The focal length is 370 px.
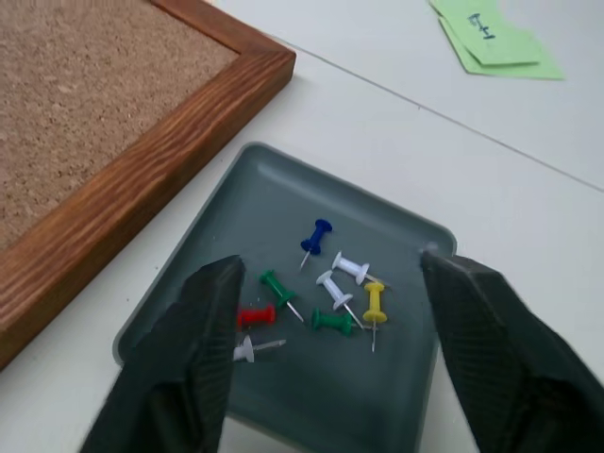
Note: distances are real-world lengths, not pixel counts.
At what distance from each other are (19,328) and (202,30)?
0.140 metres

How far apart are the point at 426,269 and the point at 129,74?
13.5 cm

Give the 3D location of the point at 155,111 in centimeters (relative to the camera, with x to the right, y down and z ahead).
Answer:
(-5.5, -4.5, 14.3)

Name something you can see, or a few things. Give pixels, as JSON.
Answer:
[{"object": "dark grey tray", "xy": [283, 331]}]

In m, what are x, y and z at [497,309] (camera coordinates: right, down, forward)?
(0.037, 0.015, 0.067)

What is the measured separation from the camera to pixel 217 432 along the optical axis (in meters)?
0.073

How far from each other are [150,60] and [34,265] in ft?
0.313

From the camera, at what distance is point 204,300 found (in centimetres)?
7.4

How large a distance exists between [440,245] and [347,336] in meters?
0.059

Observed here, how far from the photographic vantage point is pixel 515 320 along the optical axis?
6.6 cm

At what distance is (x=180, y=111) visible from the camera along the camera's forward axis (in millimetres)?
143

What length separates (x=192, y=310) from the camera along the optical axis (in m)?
0.072

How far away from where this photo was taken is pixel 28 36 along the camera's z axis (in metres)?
0.146

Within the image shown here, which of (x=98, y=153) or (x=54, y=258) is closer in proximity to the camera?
(x=54, y=258)

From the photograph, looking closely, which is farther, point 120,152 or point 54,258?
point 120,152

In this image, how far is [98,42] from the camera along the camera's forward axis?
15.3 cm

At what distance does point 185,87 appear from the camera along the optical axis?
152mm
